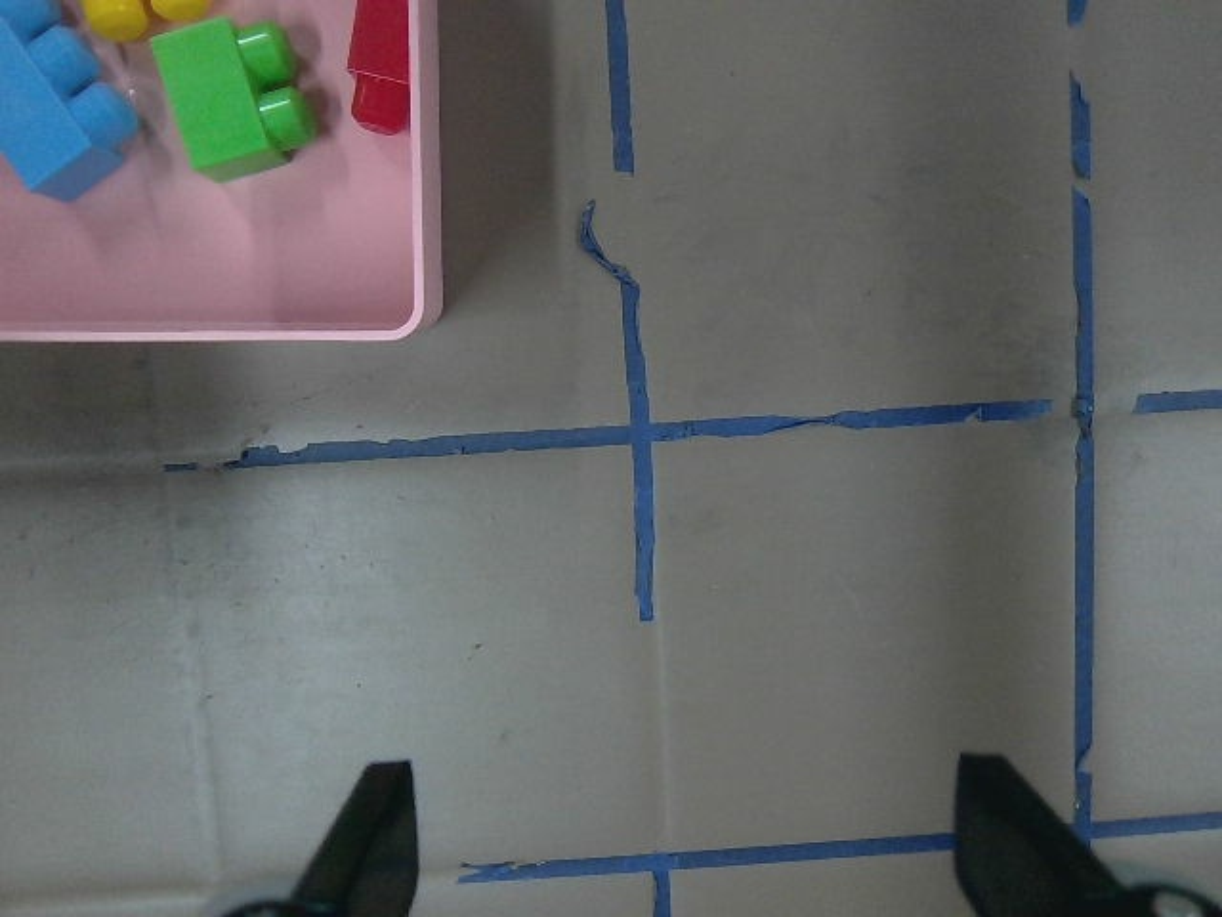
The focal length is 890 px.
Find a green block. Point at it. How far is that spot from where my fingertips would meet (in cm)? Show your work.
Where the fingertips would meet: pixel (680, 778), depth ≈ 16.0 cm
Green block: pixel (239, 115), depth ≈ 41.5 cm
Forward = object depth - fingertip depth = 41.5 - 16.0 = 25.5 cm
Right of the fingertips ≈ -18.8 cm
Down from the fingertips ≈ -21.8 cm
Distance = √(forward² + right² + down²) = √(25.5² + (-18.8)² + (-21.8)²) = 38.5 cm
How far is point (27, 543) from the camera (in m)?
0.468
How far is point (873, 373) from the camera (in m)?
0.469
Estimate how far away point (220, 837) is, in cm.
48.8
